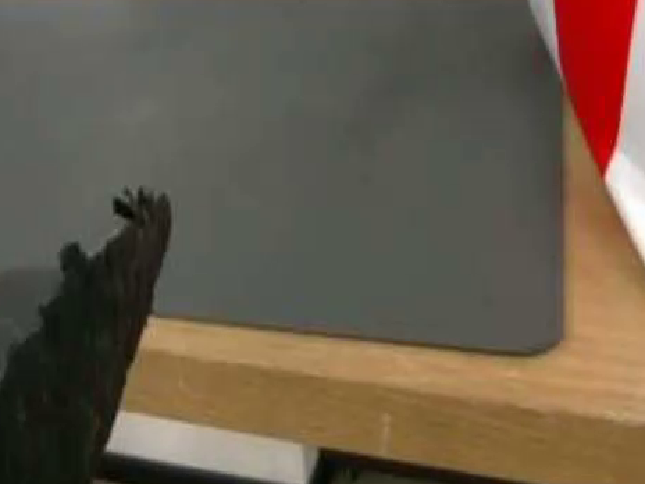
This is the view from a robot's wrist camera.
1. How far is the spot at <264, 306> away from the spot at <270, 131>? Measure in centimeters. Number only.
12.6
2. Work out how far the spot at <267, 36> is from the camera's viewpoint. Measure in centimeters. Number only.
46.7
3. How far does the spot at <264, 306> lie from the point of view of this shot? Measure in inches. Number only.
8.7
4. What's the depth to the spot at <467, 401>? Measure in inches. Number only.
7.1
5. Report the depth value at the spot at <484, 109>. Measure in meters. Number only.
0.328
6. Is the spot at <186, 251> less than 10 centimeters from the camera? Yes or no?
No.
